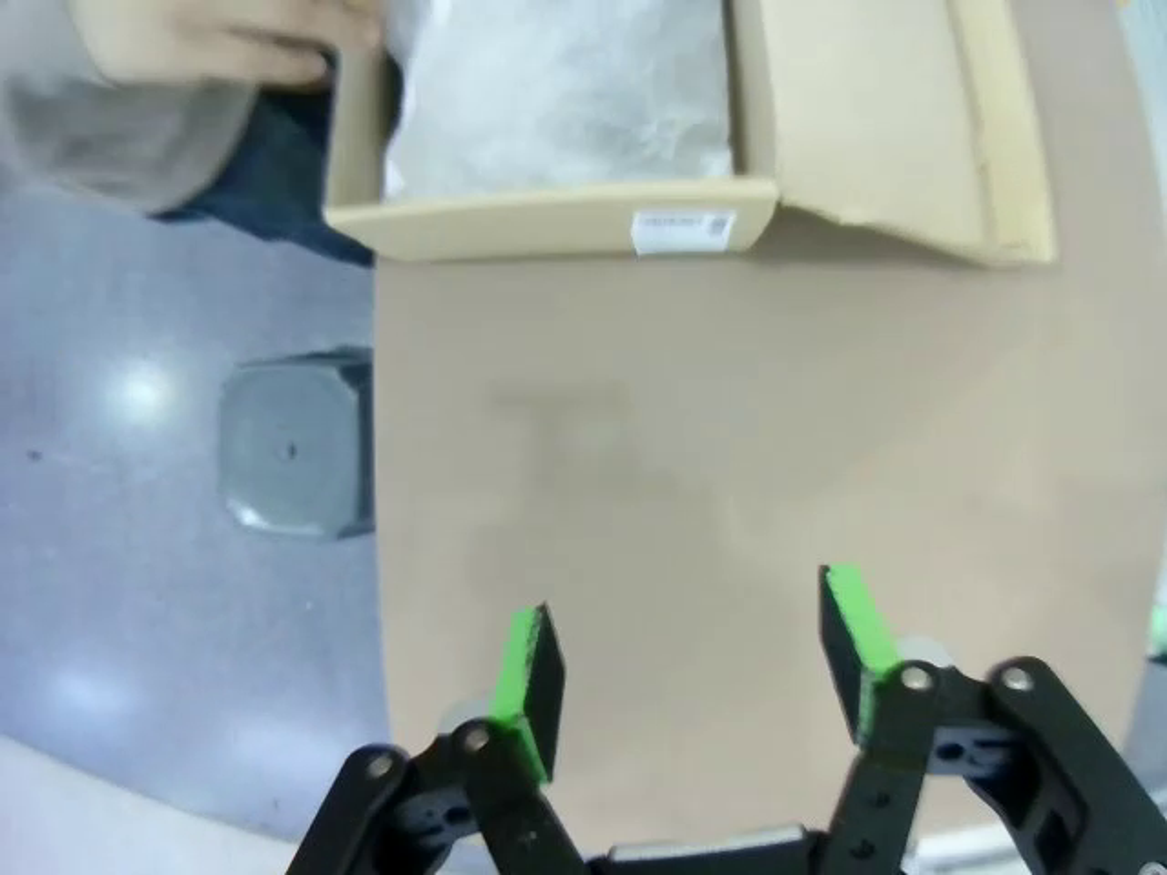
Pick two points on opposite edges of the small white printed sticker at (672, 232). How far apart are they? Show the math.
Real size ~ 5.2 cm
Opposite edges: (631, 232), (732, 232)
Size in the image = 732 - 631 = 101 px
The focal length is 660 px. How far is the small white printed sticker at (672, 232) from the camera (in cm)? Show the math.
Depth = focal length * real size / size in the image = 660 * 5.2 / 101 = 34.0 cm
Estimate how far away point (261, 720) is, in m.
1.439
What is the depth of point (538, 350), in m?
0.404
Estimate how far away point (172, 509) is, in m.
1.406
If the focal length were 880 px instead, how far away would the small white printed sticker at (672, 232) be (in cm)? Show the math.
Depth = focal length * real size / size in the image = 880 * 5.2 / 101 = 45.3 cm
